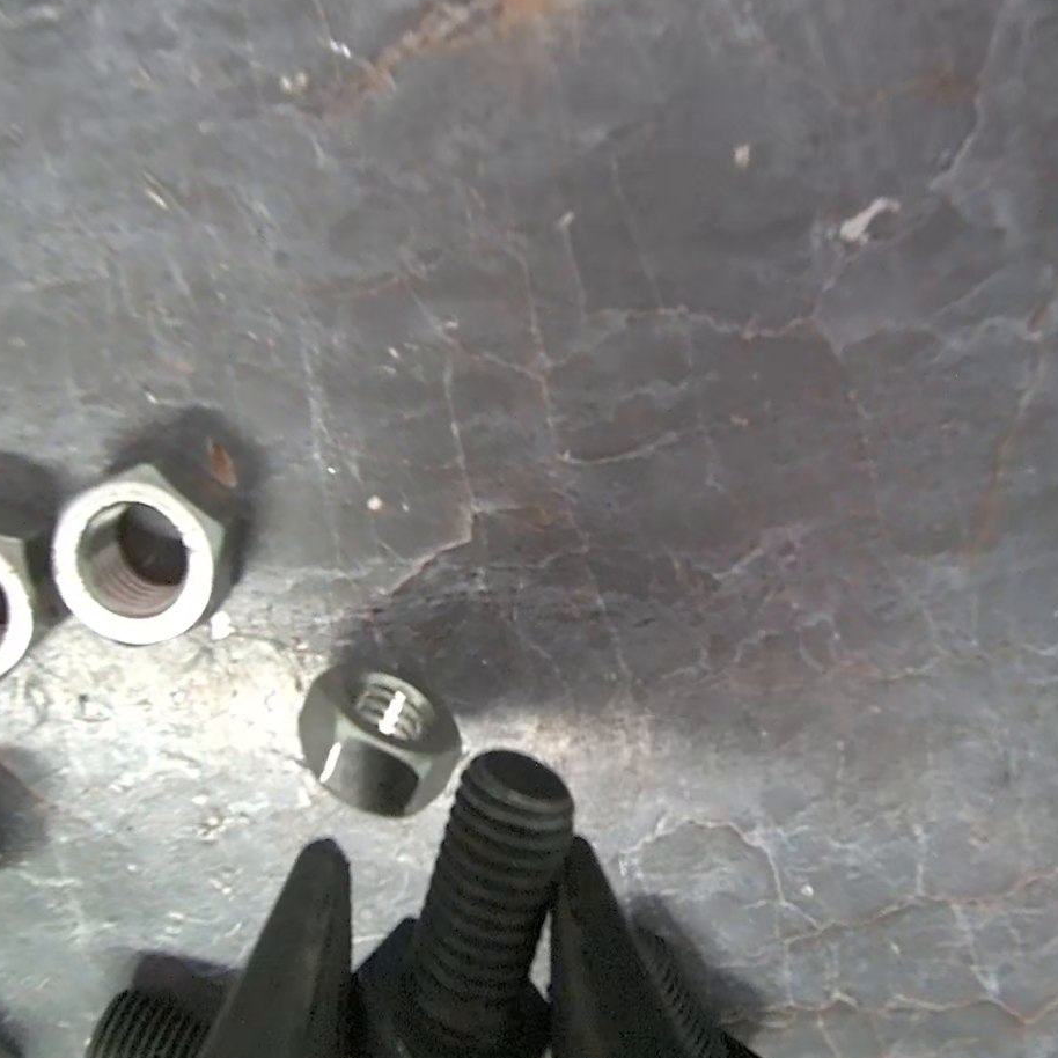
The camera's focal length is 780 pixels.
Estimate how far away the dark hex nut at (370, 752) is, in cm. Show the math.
Actual size ~ 2.0 cm
Edge pixels: (345, 804), (407, 680)
Apparent size = sqrt((407 - 345)**2 + (804 - 680)**2) = 139 px
Distance = focal length * actual size / apparent size = 780 * 2.0 / 139 = 11.2 cm
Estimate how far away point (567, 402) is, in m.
0.12
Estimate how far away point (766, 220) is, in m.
0.11
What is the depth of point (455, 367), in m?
0.12
